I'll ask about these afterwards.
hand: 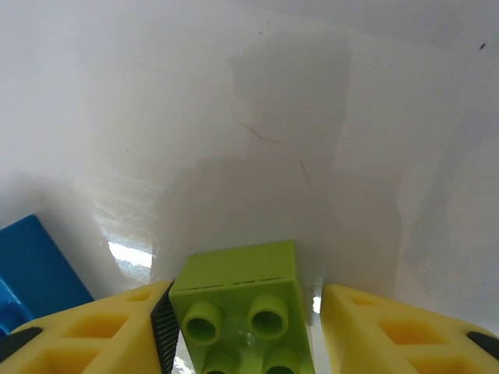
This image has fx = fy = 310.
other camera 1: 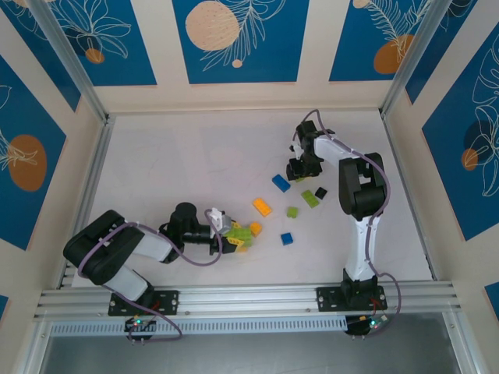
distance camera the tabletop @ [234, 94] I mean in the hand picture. Depth: 7.6 centimetres.
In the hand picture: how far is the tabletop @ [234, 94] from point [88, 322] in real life About 6.4 centimetres apart.
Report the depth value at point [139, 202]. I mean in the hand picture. It's 8.8 centimetres away.
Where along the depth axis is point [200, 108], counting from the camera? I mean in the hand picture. The depth is 7.8 centimetres.
